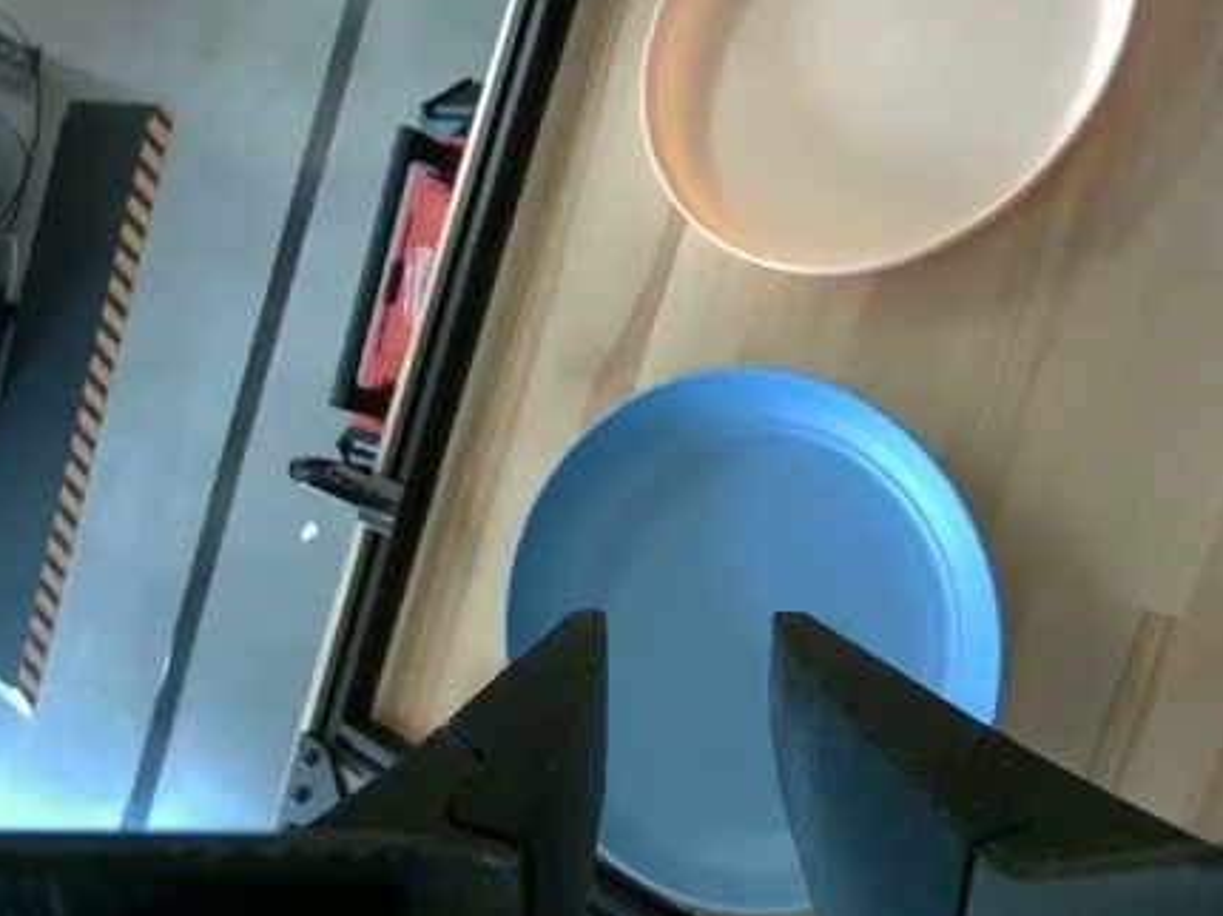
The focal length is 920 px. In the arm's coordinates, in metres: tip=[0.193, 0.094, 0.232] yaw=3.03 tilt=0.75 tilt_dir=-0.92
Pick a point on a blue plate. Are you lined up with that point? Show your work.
Blue plate: at (743, 502)
Going straight down, the gripper lands at: (1034, 649)
Gap right in the picture ≈ -0.100 m
Gap up in the picture ≈ 0.058 m
Picture right, in the arm's axes = (cos(yaw), sin(yaw)) = (cos(3.03), sin(3.03)) = (-0.994, 0.111)
Picture up, in the arm's axes = (-sin(yaw), cos(yaw)) = (-0.111, -0.994)
Move = gap right × picture right + gap up × picture up = -0.100 × (-0.994, 0.111) + 0.058 × (-0.111, -0.994) = (0.093, -0.069) m
Target = tip + move = (0.193, 0.094) + (0.093, -0.069) = (0.286, 0.025) m
Length of the move = √(0.093² + (-0.069)²) = 0.116 m
Lined up (within 0.02 m)? 0.116 ≥ 0.02, so no
